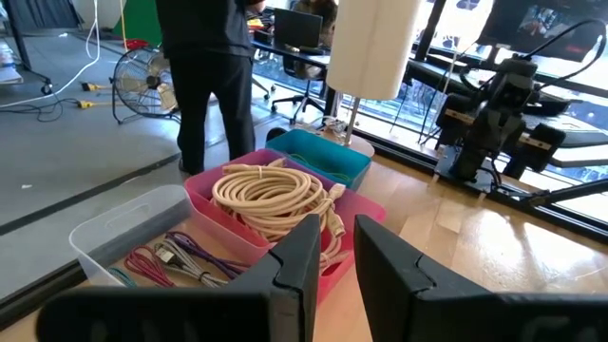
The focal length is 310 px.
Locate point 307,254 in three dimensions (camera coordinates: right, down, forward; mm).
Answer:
(0, 19, 73)

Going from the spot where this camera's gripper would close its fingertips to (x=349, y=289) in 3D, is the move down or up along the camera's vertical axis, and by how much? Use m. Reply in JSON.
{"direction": "down", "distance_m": 0.137}

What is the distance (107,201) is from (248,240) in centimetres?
167.0

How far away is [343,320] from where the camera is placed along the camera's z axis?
1.226ft

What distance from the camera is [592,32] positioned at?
3.802 ft

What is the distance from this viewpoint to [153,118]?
8.770 feet

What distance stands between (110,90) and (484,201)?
338.9 cm

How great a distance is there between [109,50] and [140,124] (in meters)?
2.24

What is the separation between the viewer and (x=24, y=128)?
2172mm

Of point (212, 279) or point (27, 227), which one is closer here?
point (212, 279)

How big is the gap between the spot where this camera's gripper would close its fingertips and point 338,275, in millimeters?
309

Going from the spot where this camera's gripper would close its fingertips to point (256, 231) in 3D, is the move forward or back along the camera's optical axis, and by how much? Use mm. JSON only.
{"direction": "forward", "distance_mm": 292}

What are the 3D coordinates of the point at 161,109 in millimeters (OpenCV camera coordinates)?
(-1281, -570, 2704)

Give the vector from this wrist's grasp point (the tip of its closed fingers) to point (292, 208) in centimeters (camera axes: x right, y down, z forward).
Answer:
(-3.0, 2.6, 29.5)

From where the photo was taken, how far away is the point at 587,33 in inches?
45.50

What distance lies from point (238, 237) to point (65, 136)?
2.47 m

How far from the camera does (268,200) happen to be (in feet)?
1.32

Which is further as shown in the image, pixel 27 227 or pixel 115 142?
pixel 115 142

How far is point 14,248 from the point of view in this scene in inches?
53.29

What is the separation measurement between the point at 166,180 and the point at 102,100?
57.12 inches

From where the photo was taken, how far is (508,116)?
1.691 feet

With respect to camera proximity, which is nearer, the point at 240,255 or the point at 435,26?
the point at 240,255

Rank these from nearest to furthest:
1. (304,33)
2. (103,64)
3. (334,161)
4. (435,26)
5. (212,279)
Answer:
(212,279)
(334,161)
(435,26)
(304,33)
(103,64)

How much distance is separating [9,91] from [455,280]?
3.68m

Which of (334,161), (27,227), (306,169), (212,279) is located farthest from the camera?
(27,227)

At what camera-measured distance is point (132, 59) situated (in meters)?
2.62

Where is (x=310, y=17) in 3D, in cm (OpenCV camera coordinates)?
(2.2, -108.6, 212.2)
